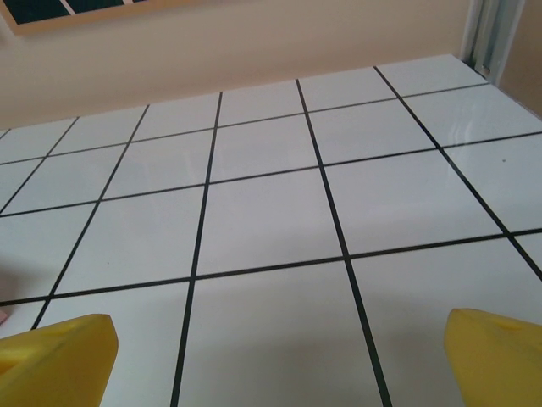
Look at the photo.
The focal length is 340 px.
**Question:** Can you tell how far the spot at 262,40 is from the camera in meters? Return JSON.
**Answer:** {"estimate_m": 0.429}

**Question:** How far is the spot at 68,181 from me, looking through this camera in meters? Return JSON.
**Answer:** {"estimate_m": 0.333}

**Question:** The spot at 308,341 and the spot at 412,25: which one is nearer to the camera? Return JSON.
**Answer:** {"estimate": "spot at 308,341"}

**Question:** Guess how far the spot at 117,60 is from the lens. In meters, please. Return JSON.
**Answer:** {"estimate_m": 0.440}

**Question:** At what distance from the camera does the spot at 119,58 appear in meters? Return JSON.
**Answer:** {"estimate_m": 0.438}

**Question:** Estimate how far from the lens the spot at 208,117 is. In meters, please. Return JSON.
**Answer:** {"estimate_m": 0.389}

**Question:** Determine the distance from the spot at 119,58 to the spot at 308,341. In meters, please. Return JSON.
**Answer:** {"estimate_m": 0.434}

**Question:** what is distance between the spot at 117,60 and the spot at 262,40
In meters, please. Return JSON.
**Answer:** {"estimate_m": 0.194}

